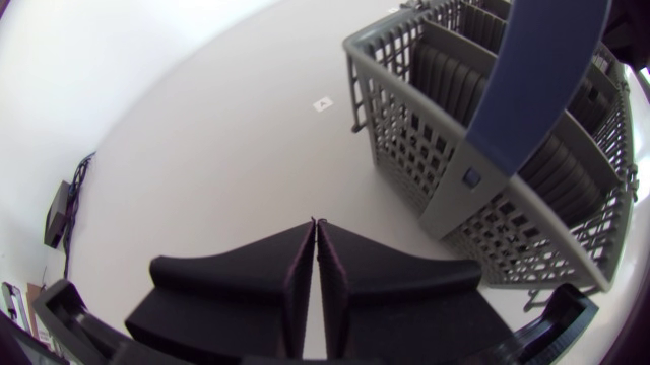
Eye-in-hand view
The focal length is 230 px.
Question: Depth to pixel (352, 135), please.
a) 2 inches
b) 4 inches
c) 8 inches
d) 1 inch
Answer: c

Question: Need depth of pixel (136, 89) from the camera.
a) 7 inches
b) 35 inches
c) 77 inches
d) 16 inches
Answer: d

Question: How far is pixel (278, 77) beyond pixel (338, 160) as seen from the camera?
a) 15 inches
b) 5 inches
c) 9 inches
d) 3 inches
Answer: d

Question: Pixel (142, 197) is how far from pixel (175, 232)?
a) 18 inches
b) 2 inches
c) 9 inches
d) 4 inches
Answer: d

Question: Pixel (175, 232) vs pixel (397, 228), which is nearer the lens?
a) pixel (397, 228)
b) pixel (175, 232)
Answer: a

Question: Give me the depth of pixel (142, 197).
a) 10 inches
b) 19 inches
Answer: a

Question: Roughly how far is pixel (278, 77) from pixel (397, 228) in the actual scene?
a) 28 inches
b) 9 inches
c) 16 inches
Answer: b

